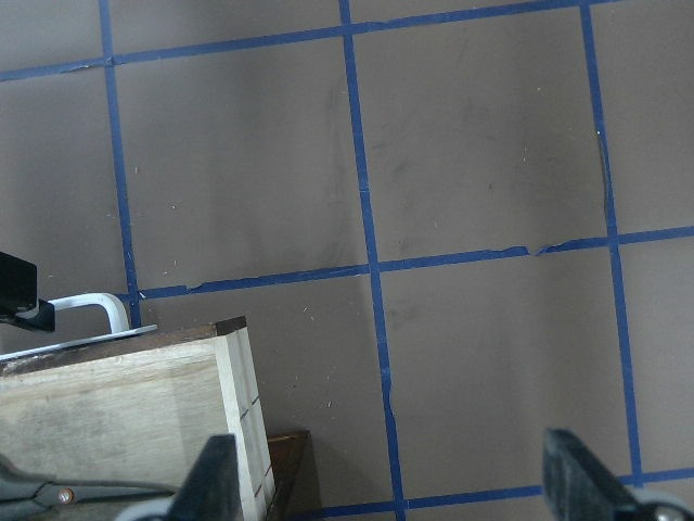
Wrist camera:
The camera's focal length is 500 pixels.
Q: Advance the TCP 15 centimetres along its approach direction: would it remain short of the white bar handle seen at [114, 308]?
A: Yes
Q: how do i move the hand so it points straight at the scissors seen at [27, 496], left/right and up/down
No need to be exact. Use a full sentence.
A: Centering the claw on the scissors seen at [27, 496] means moving it 25 centimetres to the left and 14 centimetres down.
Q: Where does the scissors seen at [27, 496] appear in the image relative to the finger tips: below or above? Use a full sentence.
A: The scissors seen at [27, 496] appears below the finger tips in the image.
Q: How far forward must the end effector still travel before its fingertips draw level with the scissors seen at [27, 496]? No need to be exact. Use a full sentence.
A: Depth-wise, along the approach, the scissors seen at [27, 496] lie in front of the fingers by 20 centimetres.
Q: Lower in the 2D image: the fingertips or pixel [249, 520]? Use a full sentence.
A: Pixel [249, 520] is lower in the 2D image.
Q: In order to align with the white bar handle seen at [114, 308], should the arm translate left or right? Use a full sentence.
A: Relative to the gripper, the white bar handle seen at [114, 308] is on the left.
